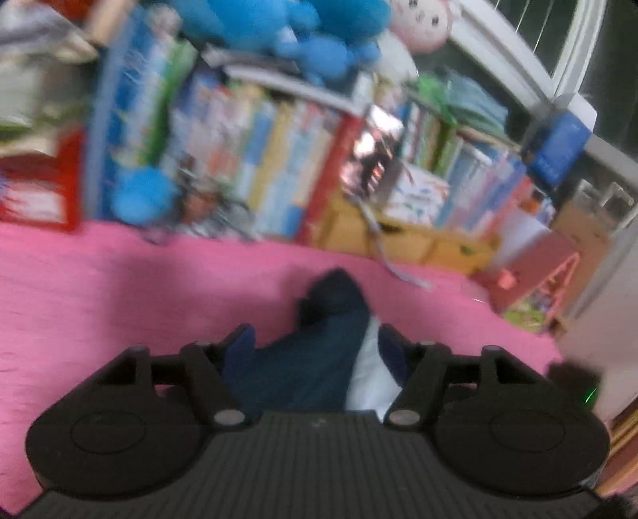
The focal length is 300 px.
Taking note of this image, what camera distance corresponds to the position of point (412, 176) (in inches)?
18.42

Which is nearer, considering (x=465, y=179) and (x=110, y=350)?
(x=110, y=350)

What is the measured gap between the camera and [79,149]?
9.61 inches

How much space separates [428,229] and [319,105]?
30.8cm

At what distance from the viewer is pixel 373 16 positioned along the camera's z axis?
0.295 m

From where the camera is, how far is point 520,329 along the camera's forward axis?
1.851 ft

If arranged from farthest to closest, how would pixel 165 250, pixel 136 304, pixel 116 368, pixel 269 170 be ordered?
pixel 269 170 > pixel 165 250 > pixel 136 304 > pixel 116 368

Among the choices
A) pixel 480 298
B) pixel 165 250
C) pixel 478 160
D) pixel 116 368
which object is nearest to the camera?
pixel 116 368

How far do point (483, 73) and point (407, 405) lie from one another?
2.561 feet

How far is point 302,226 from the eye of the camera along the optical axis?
0.474 m

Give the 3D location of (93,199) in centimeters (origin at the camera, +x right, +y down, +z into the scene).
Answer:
(-28.9, -7.5, 29.7)

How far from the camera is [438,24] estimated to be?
0.366 m

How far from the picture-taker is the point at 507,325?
550mm

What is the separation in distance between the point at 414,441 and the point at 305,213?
429 millimetres

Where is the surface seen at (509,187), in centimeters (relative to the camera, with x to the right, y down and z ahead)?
(45.9, -16.9, 59.6)

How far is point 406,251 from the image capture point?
21.59 inches

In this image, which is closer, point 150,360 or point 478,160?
point 150,360

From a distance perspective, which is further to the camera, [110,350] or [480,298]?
[480,298]

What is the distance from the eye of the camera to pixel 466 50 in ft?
1.609

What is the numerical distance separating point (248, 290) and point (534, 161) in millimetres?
709

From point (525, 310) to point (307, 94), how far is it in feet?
2.043

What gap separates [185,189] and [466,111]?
1.743ft

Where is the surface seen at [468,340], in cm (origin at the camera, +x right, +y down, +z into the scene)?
(25.9, 14.2, 45.6)
